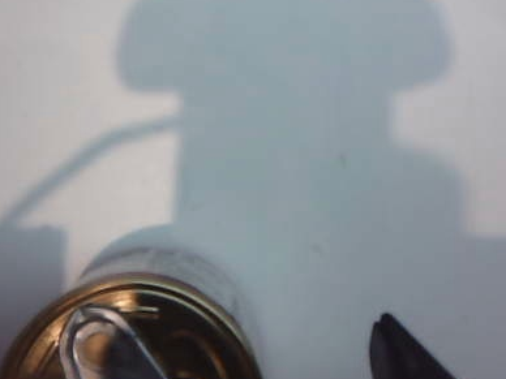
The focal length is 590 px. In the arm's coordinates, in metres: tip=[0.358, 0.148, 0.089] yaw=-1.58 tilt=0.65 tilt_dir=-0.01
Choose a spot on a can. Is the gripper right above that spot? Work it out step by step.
Can: at (148, 340)
Going straight down, the gripper lands at: (167, 306)
Error right in the picture ≈ -0.003 m
Error up in the picture ≈ -0.007 m
Picture right, in the arm's axes = (cos(yaw), sin(yaw)) = (cos(-1.58), sin(-1.58)) = (-0.009, -1.000)
Picture up, in the arm's axes = (-sin(yaw), cos(yaw)) = (1.000, -0.009)
Move = error right * picture right + error up * picture up = -0.003 * (-0.009, -1.000) + (-0.007) * (1.000, -0.009) = (-0.007, 0.003) m
Target = tip + move = (0.358, 0.148) + (-0.007, 0.003) = (0.351, 0.151) m
Length of the move = sqrt((-0.007)^2 + 0.003^2) = 0.008 m
Lined up (within 0.02 m)? 0.008 < 0.02, so yes
